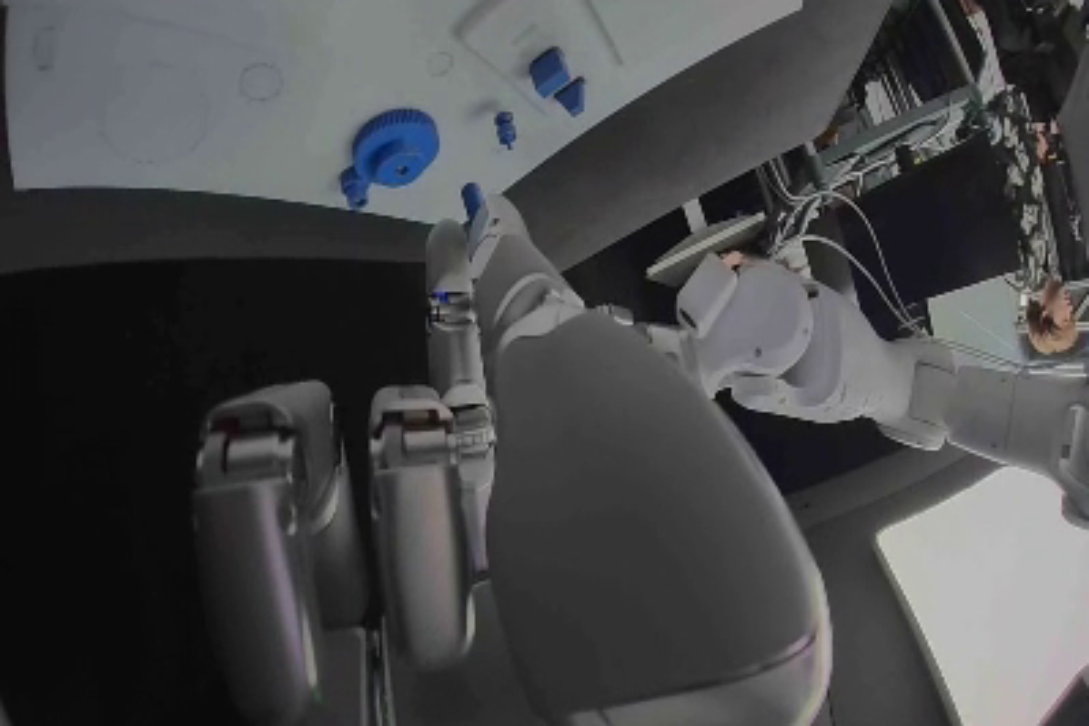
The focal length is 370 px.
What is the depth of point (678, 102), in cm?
34.3
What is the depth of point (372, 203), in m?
0.270
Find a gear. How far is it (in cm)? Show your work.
Position in the image: (394, 148)
Edges: (394, 110), (394, 186)
Size in the image = 186 - 110 = 76 px
True size: about 4.6 cm
Distance from the camera = focal length * true size / size in the image = 370 * 4.6 / 76 = 22.4 cm
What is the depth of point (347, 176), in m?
0.217
